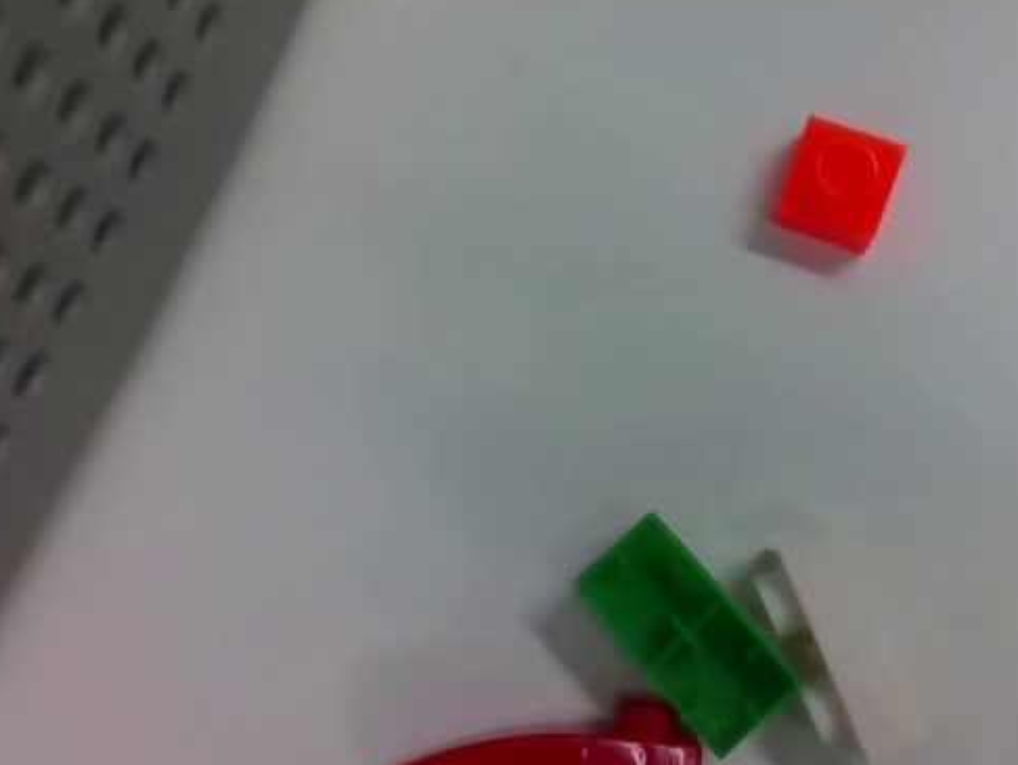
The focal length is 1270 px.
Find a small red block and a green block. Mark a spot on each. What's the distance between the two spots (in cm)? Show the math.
Small red block: pixel (841, 179), depth ≈ 19.2 cm
Green block: pixel (685, 636), depth ≈ 18.2 cm
Difference across the image ≈ 7.1 cm
Depth difference = 19.2 − 18.2 = 1.0 cm
Distance = √(difference across the image² + depth difference²) = √(7.1² + 1.0²) = 7.2 cm
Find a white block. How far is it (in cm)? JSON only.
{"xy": [853, 650], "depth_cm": 17.7}
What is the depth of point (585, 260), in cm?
20.1
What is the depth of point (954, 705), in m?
0.188
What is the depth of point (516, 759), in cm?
17.8
